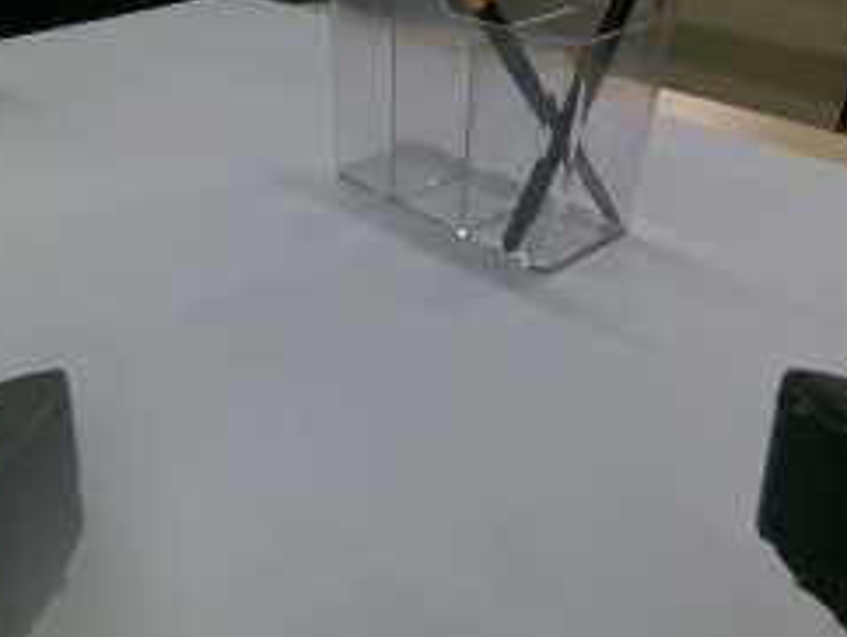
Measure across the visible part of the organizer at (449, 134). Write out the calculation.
Real size ~ 13.0 cm
Edge pixels: (335, 74), (649, 123)
Apparent size = sqrt((649 - 335)**2 + (123 - 74)**2) = 318 px
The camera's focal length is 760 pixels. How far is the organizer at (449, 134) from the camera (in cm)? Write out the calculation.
Depth = focal length * real size / apparent size = 760 * 13.0 / 318 = 31.1 cm
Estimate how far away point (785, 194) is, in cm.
33.4
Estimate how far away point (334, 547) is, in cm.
18.4
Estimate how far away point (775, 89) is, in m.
1.365
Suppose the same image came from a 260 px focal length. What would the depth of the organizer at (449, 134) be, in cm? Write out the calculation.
Depth = focal length * real size / apparent size = 260 * 13.0 / 318 = 10.6 cm
